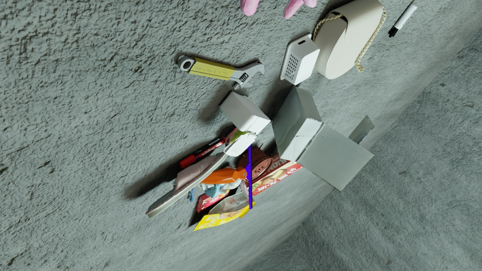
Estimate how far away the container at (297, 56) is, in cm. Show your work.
Opposite edges: (310, 33), (292, 84)
Physical size ≈ 14.1 cm
Size in the image = √((310 - 292)² + (84 - 33)²) = 54 px
Focal length ≈ 350 px
Depth = focal length × physical size / size in the image = 350 × 14.1 / 54 = 91.4 cm
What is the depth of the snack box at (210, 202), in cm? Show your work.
Opposite edges: (195, 210), (229, 190)
Physical size ≈ 14.0 cm
Size in the image = √((229 - 195)² + (210 - 190)²) = 39 px
Depth = focal length × physical size / size in the image = 350 × 14.0 / 39 = 125.6 cm
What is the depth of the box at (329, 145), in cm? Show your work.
Opposite edges: (277, 112), (368, 162)
Physical size ≈ 30.2 cm
Size in the image = √((368 - 277)² + (162 - 112)²) = 104 px
Depth = focal length × physical size / size in the image = 350 × 30.2 / 104 = 101.6 cm
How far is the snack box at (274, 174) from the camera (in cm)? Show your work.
Opposite edges: (252, 194), (301, 165)
Physical size ≈ 21.3 cm
Size in the image = √((301 - 252)² + (194 - 165)²) = 57 px
Depth = focal length × physical size / size in the image = 350 × 21.3 / 57 = 130.8 cm
